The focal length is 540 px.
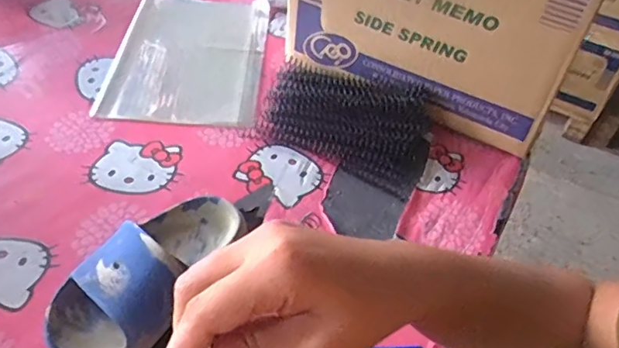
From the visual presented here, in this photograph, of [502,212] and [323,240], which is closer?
[323,240]

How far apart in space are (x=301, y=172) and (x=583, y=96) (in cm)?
167.4

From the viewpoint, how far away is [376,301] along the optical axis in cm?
23.8

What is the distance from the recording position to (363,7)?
55.6 centimetres

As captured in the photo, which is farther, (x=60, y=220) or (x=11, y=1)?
(x=11, y=1)

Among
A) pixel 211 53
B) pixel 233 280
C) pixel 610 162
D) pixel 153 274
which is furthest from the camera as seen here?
pixel 610 162

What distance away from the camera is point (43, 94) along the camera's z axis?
600 millimetres

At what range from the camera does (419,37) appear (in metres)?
0.543

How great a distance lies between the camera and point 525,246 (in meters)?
1.584

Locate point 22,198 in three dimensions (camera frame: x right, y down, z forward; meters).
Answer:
(-0.264, 0.022, 0.496)

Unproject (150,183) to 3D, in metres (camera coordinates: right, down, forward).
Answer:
(-0.154, 0.009, 0.523)

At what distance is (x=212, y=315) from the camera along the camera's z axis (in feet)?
0.731

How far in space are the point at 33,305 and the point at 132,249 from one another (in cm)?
9.9

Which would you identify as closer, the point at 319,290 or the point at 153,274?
the point at 319,290

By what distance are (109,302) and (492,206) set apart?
359 millimetres

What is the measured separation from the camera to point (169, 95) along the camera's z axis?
2.024ft

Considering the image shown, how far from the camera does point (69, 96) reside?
1.963ft

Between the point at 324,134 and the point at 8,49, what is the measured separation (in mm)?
408

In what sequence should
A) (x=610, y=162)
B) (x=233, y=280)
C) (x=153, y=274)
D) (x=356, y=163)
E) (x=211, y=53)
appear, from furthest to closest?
(x=610, y=162)
(x=211, y=53)
(x=356, y=163)
(x=153, y=274)
(x=233, y=280)

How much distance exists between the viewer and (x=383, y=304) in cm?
24.0

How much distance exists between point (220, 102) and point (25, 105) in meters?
0.210

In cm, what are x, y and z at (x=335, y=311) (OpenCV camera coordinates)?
(1.1, 5.9, 23.0)

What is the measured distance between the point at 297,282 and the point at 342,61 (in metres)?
0.431
